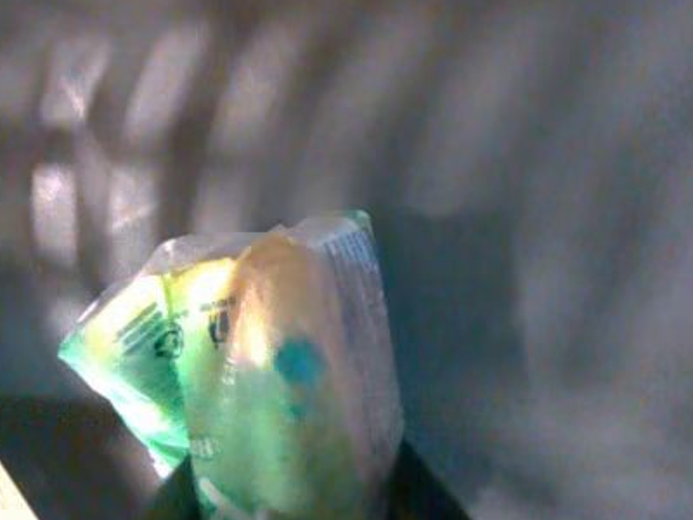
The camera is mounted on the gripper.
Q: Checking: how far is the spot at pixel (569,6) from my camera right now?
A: I'd say 8.6 cm.
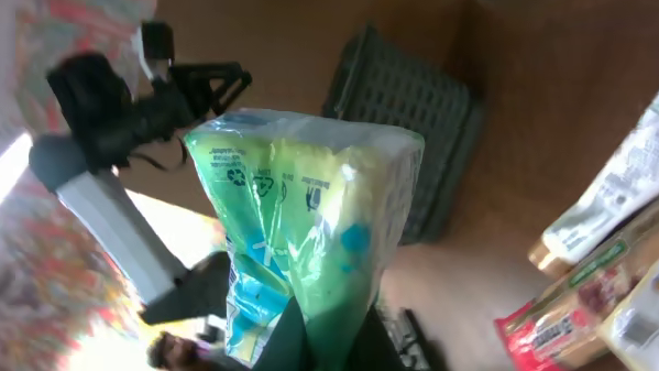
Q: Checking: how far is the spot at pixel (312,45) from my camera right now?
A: I'd say 96.0 cm.
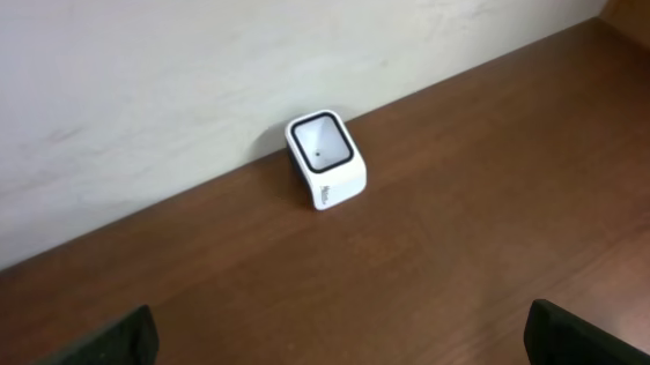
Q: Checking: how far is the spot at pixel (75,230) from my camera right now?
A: I'd say 55.0 cm.
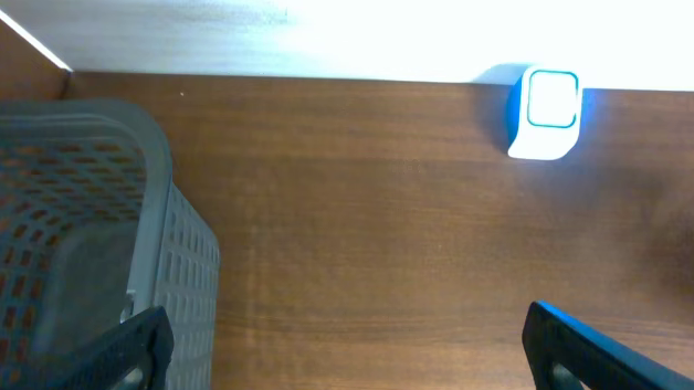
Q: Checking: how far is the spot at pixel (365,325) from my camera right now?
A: I'd say 50.4 cm.
